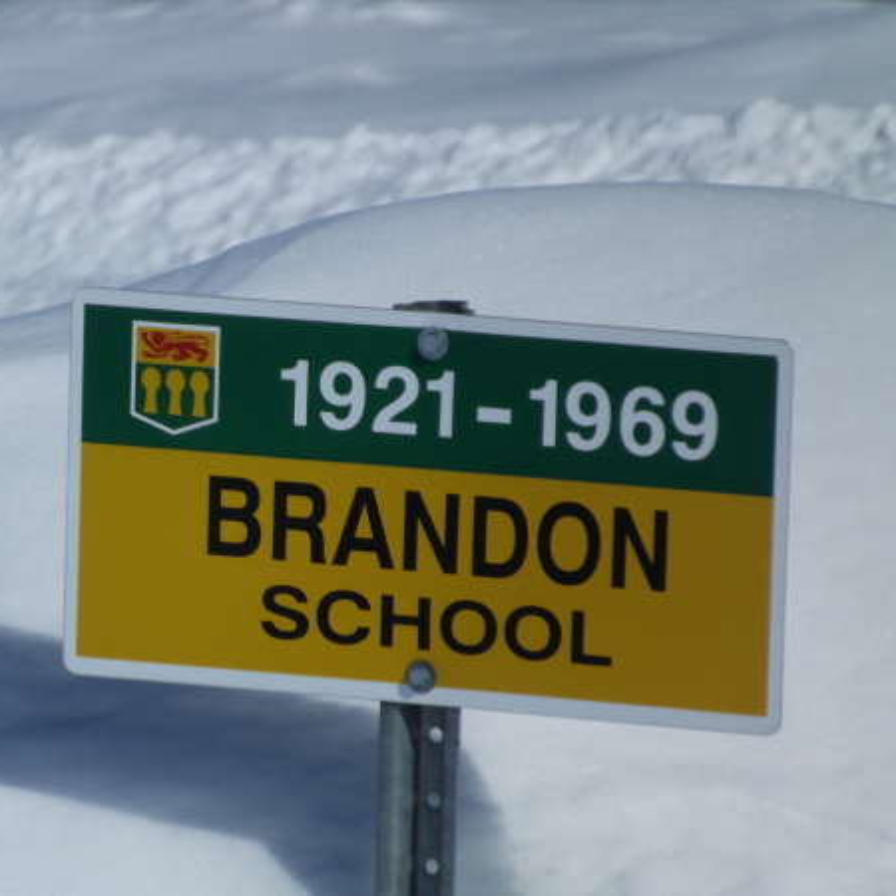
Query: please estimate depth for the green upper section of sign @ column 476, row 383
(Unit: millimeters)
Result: About 1493 millimeters.
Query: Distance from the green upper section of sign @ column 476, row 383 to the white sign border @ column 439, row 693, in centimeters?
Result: I'd say 25.8 centimeters.
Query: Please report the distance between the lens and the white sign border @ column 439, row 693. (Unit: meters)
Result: I'd say 1.497 meters.
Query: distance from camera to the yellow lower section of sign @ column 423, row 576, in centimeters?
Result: Estimated at 150.6 centimeters.
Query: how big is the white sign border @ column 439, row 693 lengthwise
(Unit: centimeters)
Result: I'd guess 59.6 centimeters.
